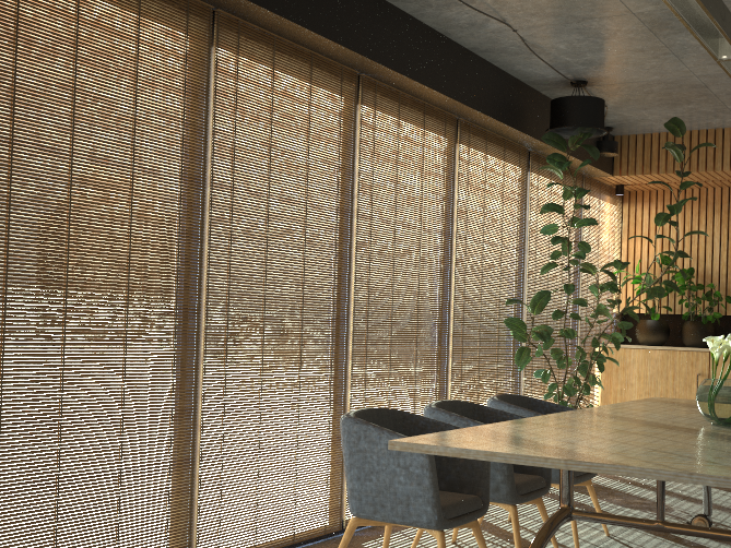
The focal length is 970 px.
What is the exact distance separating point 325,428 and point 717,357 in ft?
8.01

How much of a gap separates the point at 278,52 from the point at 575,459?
128 inches

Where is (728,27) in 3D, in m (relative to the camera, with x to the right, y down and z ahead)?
(1.80, -1.22, 4.81)

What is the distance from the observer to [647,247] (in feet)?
36.7

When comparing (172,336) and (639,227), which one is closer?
(172,336)

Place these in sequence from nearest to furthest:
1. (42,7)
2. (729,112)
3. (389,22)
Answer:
(42,7) → (389,22) → (729,112)

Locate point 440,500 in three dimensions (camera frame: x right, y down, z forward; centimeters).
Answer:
(38, 115, 488)

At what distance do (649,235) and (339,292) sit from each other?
6.00 metres

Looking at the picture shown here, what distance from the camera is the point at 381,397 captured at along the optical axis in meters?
6.76

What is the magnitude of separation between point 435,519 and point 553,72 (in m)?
4.48

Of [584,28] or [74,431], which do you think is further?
[584,28]

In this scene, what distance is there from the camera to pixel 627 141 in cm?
1023

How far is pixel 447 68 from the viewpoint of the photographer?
705 centimetres

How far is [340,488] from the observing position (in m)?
6.32

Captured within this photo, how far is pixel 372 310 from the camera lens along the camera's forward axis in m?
6.65

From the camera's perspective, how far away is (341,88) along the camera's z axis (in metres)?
6.32

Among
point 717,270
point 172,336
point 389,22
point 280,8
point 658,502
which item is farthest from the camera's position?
point 717,270

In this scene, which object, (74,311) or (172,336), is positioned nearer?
(74,311)

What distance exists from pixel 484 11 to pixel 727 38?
1.99m

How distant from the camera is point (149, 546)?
484 cm

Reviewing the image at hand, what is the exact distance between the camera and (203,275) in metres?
5.23

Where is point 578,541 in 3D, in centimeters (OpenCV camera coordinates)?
(135, 170, 609)

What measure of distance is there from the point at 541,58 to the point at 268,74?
256cm
